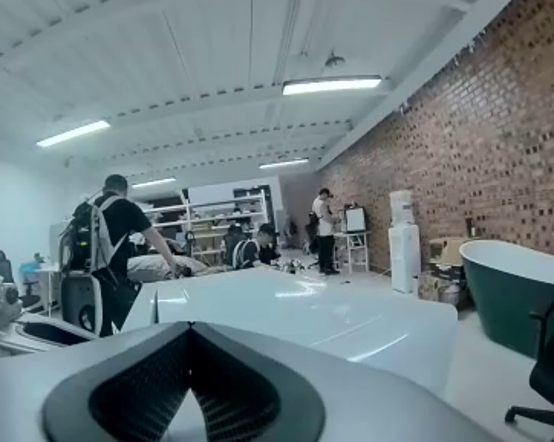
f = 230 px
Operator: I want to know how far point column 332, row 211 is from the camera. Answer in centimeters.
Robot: Around 532.1 centimeters
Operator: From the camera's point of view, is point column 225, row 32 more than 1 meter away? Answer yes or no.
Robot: Yes
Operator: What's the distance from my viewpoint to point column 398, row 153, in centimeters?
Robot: Around 339.7 centimeters
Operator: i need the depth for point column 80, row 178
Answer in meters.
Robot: Around 3.481 meters
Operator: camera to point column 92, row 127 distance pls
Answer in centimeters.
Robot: Around 204.9 centimeters
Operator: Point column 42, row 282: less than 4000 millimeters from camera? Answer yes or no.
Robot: Yes
